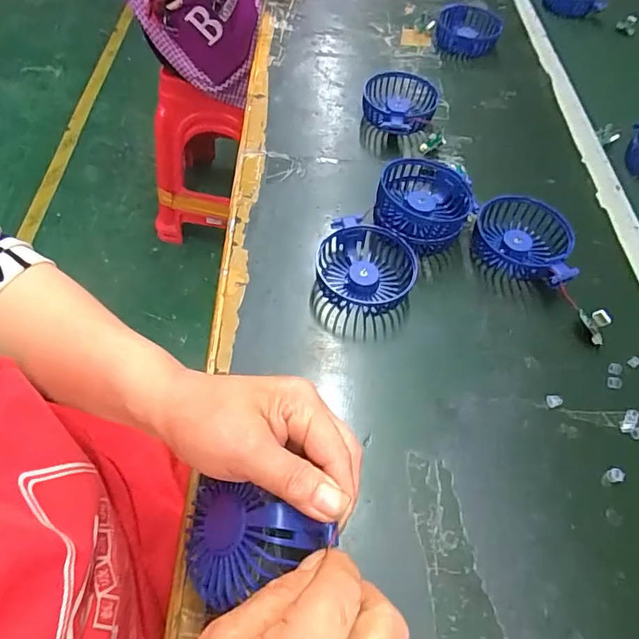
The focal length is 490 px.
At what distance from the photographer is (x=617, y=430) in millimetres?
392

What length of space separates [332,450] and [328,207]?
0.979ft

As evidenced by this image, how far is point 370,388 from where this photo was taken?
1.323 feet

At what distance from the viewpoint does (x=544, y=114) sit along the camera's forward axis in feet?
1.98

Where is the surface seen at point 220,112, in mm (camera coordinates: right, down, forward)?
(-211, -441, 1018)

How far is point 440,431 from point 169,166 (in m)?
1.00

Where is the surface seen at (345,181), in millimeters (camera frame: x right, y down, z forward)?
(28, -149, 522)

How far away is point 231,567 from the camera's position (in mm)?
268

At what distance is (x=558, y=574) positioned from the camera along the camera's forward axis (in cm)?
33.8

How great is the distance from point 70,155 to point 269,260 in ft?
4.14

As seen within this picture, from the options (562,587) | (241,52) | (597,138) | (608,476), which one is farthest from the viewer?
(241,52)

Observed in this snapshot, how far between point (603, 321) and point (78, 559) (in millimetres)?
428

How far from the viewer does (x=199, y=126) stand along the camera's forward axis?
1.07 metres

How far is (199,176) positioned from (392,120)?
108.9 cm

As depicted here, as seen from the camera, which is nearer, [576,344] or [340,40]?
[576,344]

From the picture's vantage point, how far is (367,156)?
0.56 meters

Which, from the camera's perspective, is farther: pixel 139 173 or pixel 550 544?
pixel 139 173

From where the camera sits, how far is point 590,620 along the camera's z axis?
1.058ft

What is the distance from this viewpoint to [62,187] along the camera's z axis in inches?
54.34

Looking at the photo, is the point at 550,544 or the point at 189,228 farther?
the point at 189,228

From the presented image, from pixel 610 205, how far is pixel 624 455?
0.29 metres

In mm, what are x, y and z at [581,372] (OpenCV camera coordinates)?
(218, 44, 417)

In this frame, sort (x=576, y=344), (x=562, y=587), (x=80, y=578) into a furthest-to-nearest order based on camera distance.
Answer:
(x=576, y=344) > (x=562, y=587) > (x=80, y=578)
